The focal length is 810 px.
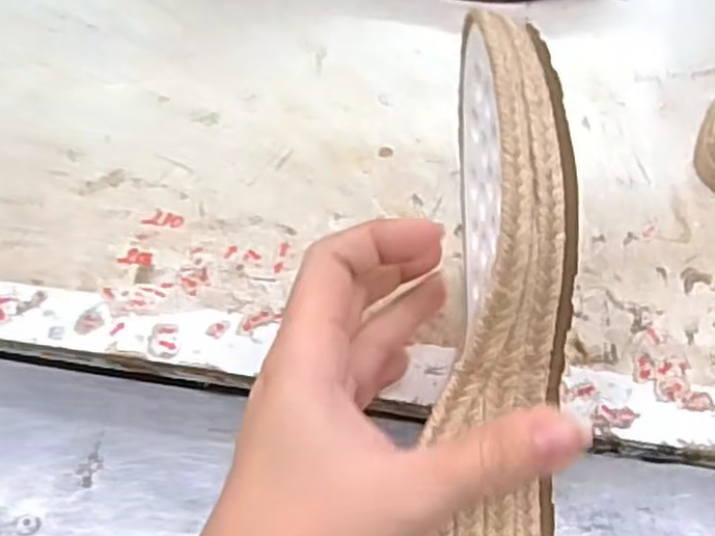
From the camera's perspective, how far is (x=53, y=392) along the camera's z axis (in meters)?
0.36

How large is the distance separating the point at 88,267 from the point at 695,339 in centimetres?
26.0

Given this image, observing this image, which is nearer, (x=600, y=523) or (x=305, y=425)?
(x=305, y=425)

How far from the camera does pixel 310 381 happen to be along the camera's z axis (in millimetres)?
233

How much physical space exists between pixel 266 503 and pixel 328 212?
0.590ft

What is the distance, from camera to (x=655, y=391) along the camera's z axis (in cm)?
31.2

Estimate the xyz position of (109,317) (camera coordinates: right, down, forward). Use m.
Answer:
(-0.102, 0.022, 0.350)

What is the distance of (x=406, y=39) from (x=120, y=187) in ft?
0.52

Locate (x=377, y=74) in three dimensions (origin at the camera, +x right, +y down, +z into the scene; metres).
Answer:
(0.011, -0.095, 0.416)

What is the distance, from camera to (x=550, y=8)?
434 mm

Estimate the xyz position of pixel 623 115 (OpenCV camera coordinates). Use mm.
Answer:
(129, -72, 389)

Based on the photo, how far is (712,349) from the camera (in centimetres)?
31.9

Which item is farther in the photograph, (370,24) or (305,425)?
(370,24)

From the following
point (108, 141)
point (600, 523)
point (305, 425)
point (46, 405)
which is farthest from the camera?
point (108, 141)

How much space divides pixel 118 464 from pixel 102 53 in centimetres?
21.7

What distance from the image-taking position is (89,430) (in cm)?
34.5

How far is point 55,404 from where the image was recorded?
1.160ft

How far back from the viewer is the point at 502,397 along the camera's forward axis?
0.26 m

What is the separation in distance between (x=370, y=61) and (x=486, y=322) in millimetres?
209

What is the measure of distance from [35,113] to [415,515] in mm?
302

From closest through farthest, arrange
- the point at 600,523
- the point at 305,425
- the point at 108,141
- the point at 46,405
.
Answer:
1. the point at 305,425
2. the point at 600,523
3. the point at 46,405
4. the point at 108,141

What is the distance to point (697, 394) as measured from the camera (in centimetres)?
30.9

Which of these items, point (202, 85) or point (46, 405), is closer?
point (46, 405)
